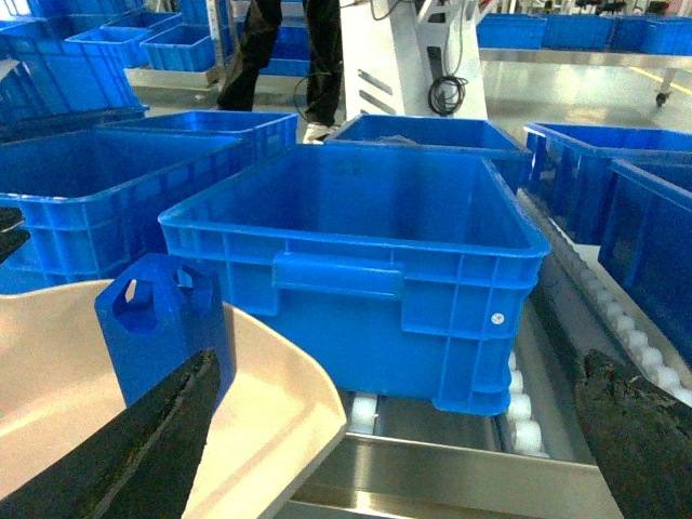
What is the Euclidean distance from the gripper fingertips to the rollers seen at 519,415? 0.357m
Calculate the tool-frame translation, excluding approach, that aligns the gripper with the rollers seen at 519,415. right: 0.145m, then down: 0.252m
